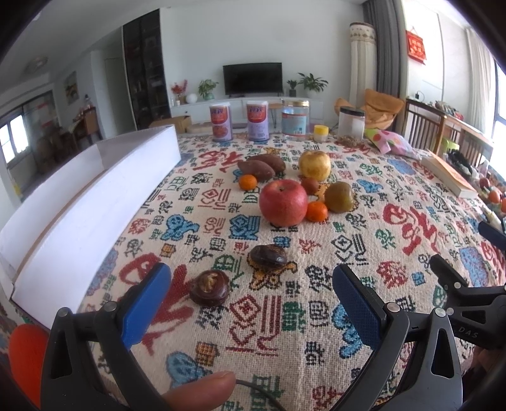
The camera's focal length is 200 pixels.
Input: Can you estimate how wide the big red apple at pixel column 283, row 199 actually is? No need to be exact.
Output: Approximately 6 cm.
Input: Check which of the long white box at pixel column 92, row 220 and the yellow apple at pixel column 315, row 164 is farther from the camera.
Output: The yellow apple.
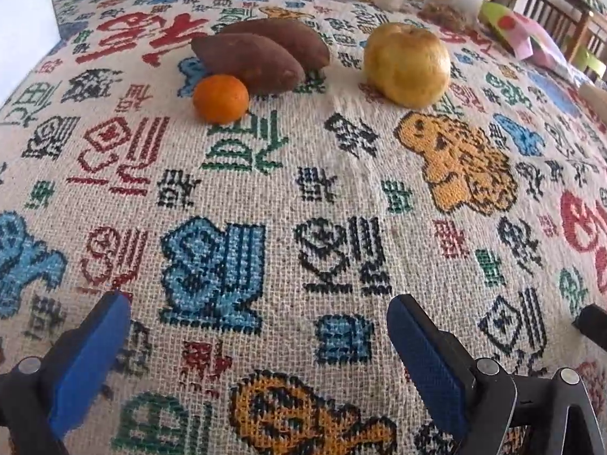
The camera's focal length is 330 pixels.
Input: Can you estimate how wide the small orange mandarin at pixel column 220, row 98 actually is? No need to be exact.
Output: Approximately 3 cm.
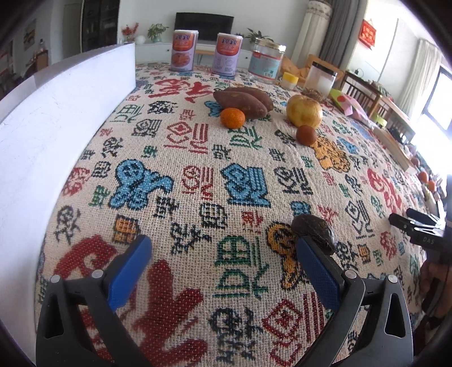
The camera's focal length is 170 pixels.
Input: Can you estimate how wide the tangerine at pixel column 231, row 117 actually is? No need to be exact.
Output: Approximately 3 cm.
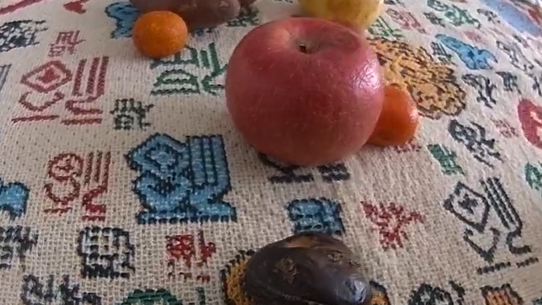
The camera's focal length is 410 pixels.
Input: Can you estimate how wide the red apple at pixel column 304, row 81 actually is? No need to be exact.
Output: Approximately 6 cm.
